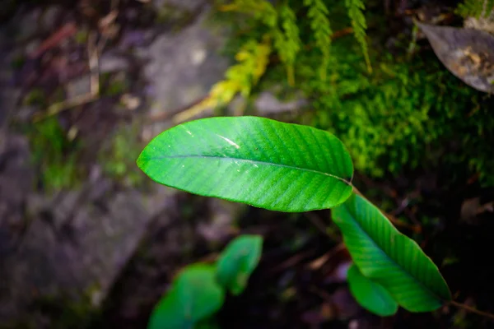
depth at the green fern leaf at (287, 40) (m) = 0.232
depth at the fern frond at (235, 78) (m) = 0.256
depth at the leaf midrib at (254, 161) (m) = 0.156
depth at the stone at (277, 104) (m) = 0.246
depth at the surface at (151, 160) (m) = 0.154
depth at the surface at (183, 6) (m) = 0.304
